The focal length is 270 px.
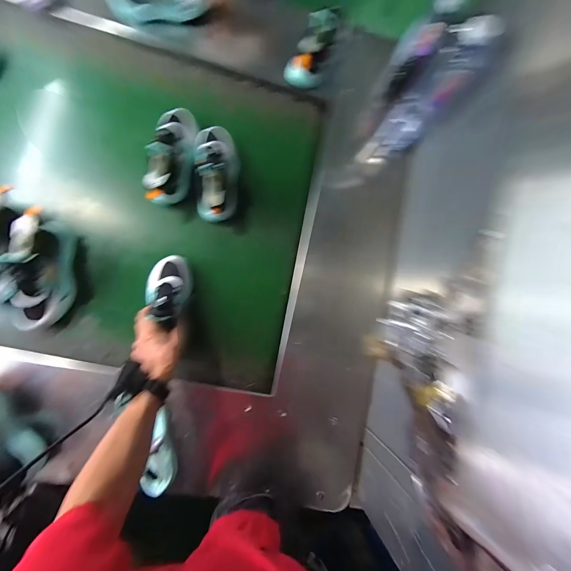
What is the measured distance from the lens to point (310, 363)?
0.667 m

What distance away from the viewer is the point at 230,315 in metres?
0.651

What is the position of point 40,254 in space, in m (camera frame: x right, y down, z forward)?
(-0.495, -0.063, 0.543)

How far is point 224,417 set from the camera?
0.622 meters

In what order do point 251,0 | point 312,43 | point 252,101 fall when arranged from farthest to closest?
1. point 251,0
2. point 252,101
3. point 312,43

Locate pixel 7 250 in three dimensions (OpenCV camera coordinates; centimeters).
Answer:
(-54.0, -6.7, 52.3)

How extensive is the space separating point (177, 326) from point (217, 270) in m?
0.157

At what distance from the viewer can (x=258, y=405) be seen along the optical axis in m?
0.634

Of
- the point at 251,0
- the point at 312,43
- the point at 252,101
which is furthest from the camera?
the point at 251,0

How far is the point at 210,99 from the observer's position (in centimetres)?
70.4

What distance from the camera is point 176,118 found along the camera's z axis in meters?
0.637

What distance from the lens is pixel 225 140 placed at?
658 millimetres

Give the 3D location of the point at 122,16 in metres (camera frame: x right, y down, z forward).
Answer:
(-0.388, -0.639, 0.639)

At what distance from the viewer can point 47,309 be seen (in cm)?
57.5

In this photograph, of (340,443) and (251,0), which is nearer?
(340,443)

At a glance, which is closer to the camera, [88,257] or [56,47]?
[88,257]

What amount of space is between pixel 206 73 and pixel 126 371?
757 mm

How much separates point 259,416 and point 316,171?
0.621 meters

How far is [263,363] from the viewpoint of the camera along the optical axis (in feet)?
2.156

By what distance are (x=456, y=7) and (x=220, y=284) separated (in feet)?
2.561

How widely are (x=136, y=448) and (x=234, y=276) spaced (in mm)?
381

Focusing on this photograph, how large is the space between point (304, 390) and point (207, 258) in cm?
39.5

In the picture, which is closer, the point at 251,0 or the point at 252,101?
the point at 252,101
